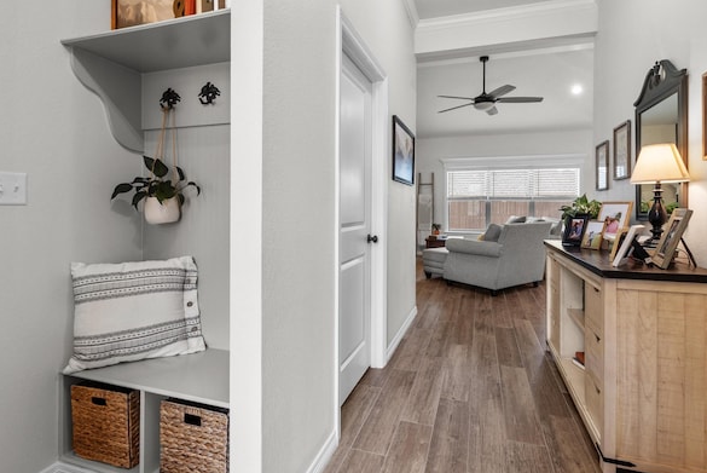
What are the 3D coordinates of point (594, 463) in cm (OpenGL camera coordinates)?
(99, -94, -164)

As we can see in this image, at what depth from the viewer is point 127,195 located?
5.81ft

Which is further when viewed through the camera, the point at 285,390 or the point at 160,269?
the point at 160,269

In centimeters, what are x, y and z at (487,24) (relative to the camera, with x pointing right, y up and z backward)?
(119, 187, -356)

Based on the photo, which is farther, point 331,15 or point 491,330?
point 491,330

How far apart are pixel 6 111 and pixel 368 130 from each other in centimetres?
177

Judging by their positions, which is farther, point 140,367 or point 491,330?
point 491,330

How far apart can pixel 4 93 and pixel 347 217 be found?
1437mm

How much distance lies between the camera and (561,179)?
7919mm

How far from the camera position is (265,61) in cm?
115

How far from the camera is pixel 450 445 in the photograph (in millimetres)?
1787

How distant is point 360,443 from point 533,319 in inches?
105

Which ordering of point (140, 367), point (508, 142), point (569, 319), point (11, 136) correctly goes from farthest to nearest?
point (508, 142)
point (569, 319)
point (140, 367)
point (11, 136)

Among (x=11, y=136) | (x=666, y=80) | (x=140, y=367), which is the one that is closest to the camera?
(x=11, y=136)

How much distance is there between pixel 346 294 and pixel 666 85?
2.00m

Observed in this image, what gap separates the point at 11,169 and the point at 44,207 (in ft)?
0.53

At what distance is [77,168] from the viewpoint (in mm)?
1539

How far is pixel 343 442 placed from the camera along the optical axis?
182cm

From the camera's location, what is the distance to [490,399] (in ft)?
7.27

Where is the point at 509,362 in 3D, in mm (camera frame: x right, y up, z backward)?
(1082, -872, -2771)

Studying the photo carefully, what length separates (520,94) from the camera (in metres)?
6.49

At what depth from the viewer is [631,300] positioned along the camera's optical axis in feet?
5.06

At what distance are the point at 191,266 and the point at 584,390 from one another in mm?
2010
